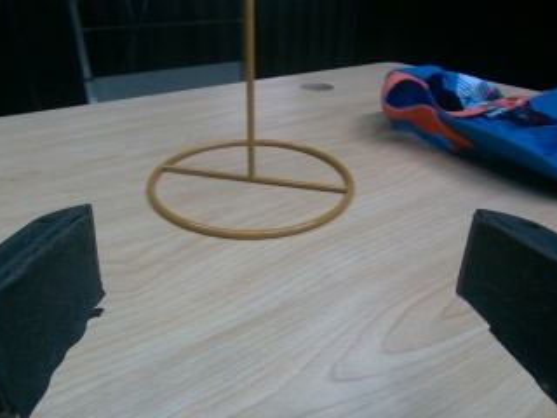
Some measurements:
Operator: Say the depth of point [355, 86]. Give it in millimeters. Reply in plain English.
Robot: Around 587 millimeters.
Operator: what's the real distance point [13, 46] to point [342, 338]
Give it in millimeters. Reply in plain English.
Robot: Around 1654 millimeters, point to point.
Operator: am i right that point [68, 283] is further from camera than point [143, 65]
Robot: no
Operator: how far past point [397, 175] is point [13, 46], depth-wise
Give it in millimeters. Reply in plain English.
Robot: Just about 980 millimeters.
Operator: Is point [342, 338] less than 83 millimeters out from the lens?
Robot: no
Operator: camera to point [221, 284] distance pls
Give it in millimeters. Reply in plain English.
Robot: It's 201 millimeters away.
